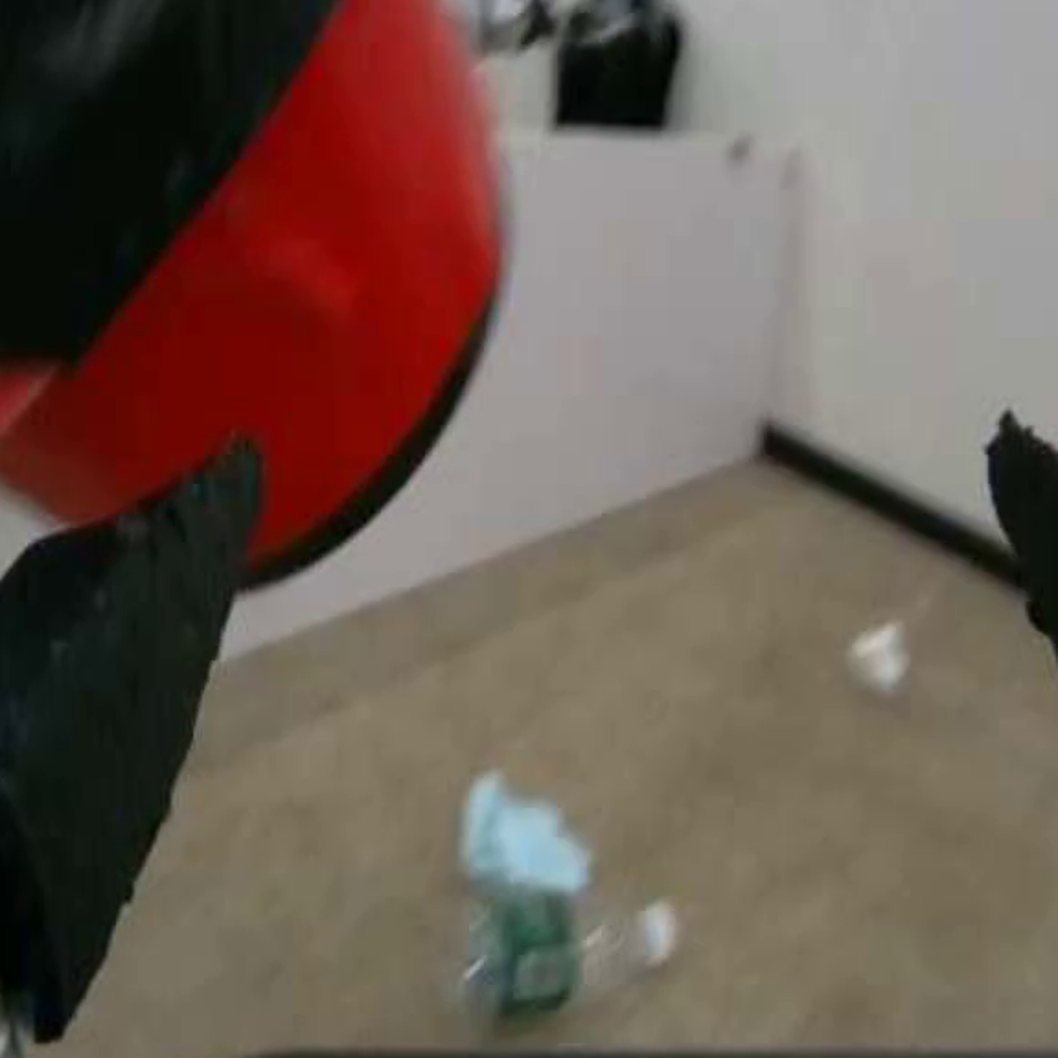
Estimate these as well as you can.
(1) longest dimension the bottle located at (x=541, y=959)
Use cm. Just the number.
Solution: 14.6
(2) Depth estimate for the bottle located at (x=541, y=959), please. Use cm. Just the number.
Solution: 61.9
